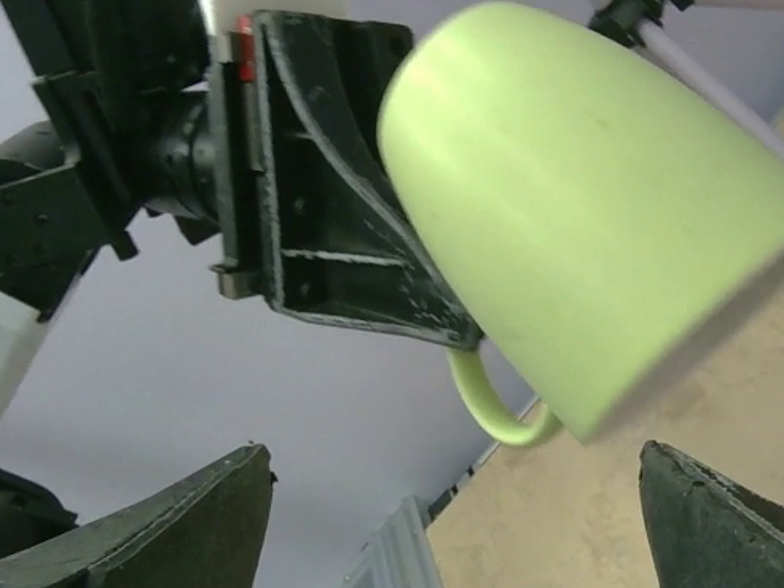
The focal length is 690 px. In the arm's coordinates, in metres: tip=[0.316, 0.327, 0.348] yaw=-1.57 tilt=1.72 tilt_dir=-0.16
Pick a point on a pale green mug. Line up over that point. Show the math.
Pale green mug: at (615, 222)
Where the gripper would land: below the image
Offset right in the image: about 0.061 m
Offset up in the image: about 0.027 m
Image right, in the arm's axes = (cos(yaw), sin(yaw)) = (cos(-1.57), sin(-1.57)) = (0.001, -1.000)
Image up, in the arm's axes = (-sin(yaw), cos(yaw)) = (1.000, 0.001)
Move = offset right * image right + offset up * image up = 0.061 * (0.001, -1.000) + 0.027 * (1.000, 0.001) = (0.027, -0.061) m
Target = tip + move = (0.316, 0.327) + (0.027, -0.061) = (0.343, 0.266) m
Length of the move = sqrt(0.027^2 + (-0.061)^2) = 0.067 m
Lined up to begin with (within 0.02 m)? 0.067 >= 0.02, so no
